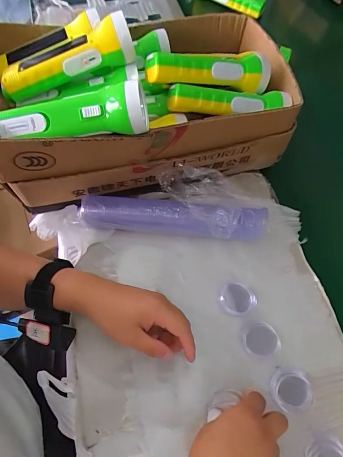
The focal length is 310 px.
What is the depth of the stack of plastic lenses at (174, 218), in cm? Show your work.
Edges: (80, 208), (265, 225)
Actual size: about 26.9 cm
Size in the image = sqrt((265 - 80)^2 + (225 - 208)^2) = 186 px
Distance = focal length * actual size / size in the image = 310 * 26.9 / 186 = 44.8 cm
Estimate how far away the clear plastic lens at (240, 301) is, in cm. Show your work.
Edges: (218, 299), (256, 299)
Actual size: about 5.1 cm
Size in the image = 256 - 218 = 38 px
Distance = focal length * actual size / size in the image = 310 * 5.1 / 38 = 41.6 cm
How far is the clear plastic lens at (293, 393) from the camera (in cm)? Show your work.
Edges: (291, 369), (291, 413)
Actual size: about 5.2 cm
Size in the image = 413 - 369 = 44 px
Distance = focal length * actual size / size in the image = 310 * 5.2 / 44 = 36.6 cm
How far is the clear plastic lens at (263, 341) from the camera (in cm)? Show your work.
Edges: (242, 339), (279, 339)
Actual size: about 4.8 cm
Size in the image = 279 - 242 = 37 px
Distance = focal length * actual size / size in the image = 310 * 4.8 / 37 = 40.2 cm
